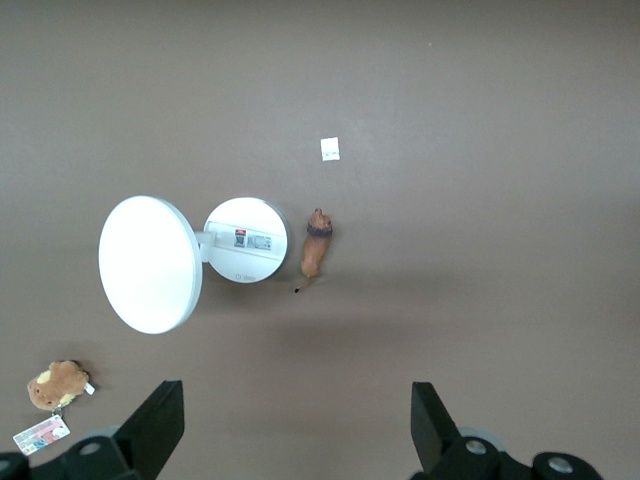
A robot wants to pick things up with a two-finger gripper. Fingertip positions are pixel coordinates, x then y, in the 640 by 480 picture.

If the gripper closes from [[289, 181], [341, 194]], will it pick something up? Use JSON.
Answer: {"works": false, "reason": "misses"}

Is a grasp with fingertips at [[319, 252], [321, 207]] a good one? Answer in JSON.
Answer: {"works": false, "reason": "slips"}

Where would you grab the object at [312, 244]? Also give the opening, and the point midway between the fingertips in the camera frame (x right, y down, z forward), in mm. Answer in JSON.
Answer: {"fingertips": [[298, 237], [335, 248]], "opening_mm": 52, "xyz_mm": [-8, -1, 523]}

